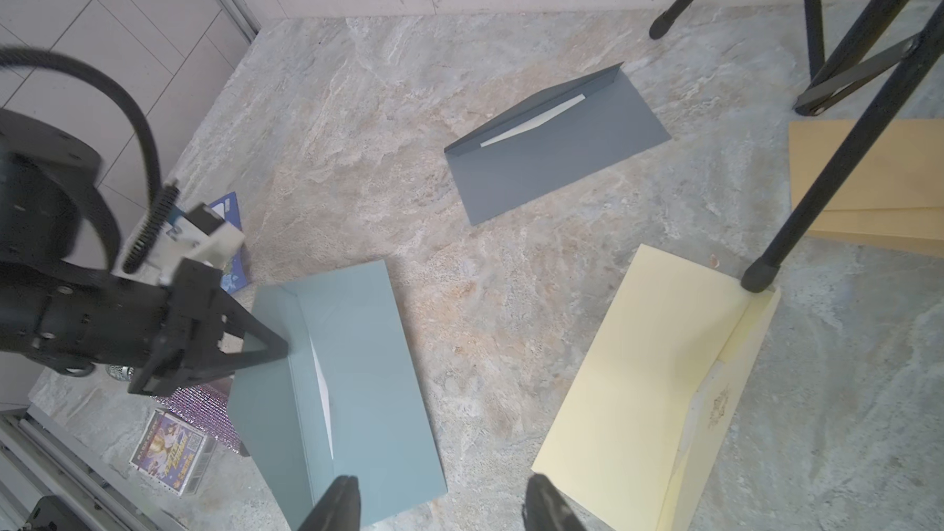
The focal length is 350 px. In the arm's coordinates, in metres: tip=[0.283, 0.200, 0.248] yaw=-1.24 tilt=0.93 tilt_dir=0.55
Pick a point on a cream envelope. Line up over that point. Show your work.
Cream envelope: at (652, 407)
Spot straight below the gripper: (518, 473)
Error right in the image ≈ 0.114 m
Error up in the image ≈ 0.045 m
Image right, in the arm's axes = (cos(yaw), sin(yaw)) = (cos(-1.24), sin(-1.24)) = (0.325, -0.946)
Image up, in the arm's axes = (-sin(yaw), cos(yaw)) = (0.946, 0.325)
Move = error right × image right + error up × image up = 0.114 × (0.325, -0.946) + 0.045 × (0.946, 0.325) = (0.080, -0.093) m
Goal = tip + move = (0.283, 0.200) + (0.080, -0.093) = (0.363, 0.107) m
Length of the move = √(0.080² + (-0.093)²) = 0.123 m
Already lined up (within 0.02 m)? 0.123 ≥ 0.02, so no
